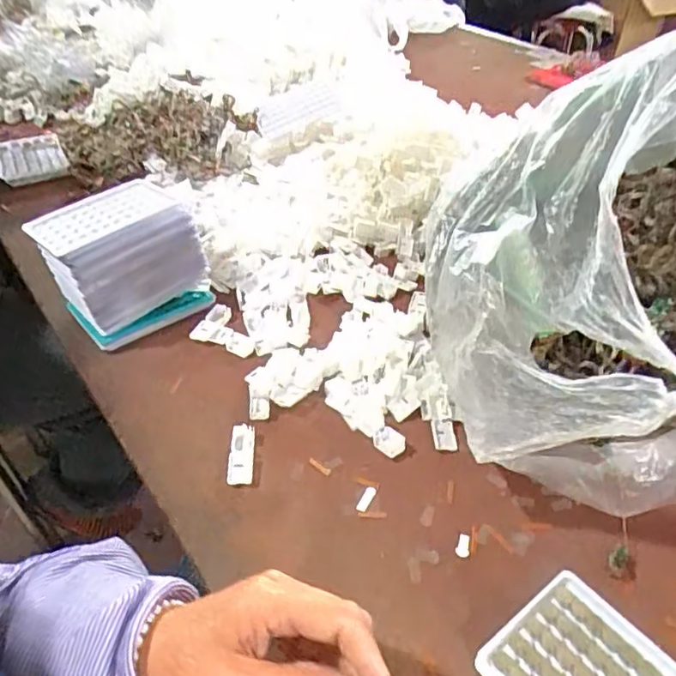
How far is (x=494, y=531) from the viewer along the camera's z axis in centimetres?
45.0

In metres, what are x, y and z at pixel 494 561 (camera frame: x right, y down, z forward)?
(0.114, 0.163, 0.432)

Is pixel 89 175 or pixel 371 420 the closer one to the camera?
pixel 371 420

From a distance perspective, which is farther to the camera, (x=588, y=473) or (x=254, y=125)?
(x=254, y=125)

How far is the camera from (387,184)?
755mm

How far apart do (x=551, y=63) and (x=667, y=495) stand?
3.945 ft

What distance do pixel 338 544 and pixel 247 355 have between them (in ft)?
0.745

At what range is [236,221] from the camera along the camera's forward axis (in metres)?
0.759

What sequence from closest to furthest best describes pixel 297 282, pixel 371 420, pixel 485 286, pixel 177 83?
pixel 485 286 → pixel 371 420 → pixel 297 282 → pixel 177 83

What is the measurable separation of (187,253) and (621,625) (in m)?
0.491

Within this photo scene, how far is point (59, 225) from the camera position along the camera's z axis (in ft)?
1.887

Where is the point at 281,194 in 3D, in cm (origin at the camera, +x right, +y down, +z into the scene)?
(-7.7, -19.7, 81.0)

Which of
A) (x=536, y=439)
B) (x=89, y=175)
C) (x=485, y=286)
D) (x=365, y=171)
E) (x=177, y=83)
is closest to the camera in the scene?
(x=536, y=439)

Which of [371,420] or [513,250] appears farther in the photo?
[371,420]

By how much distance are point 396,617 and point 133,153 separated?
30.75 inches

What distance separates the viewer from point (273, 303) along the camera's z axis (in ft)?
2.121

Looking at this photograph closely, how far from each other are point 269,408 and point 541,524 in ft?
0.811

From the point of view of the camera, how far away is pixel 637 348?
1.225 feet

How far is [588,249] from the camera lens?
1.476 feet

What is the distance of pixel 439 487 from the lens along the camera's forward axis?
480mm

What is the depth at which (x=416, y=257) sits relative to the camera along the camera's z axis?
0.717 metres

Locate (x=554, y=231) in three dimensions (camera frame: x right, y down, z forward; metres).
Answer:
(0.173, -0.085, 0.473)

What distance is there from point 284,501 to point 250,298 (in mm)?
258
